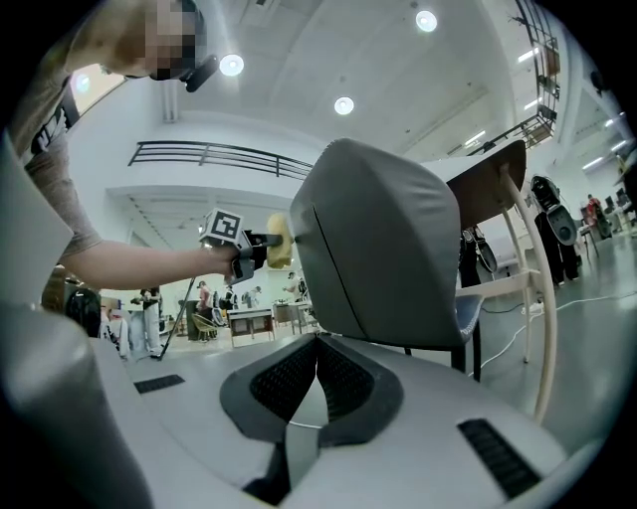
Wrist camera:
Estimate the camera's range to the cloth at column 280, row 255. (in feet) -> Approx. 1.3 ft.
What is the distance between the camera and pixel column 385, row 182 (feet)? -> Approx. 0.7 ft.
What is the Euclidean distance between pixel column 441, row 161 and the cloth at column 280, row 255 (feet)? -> Approx. 14.0 ft.
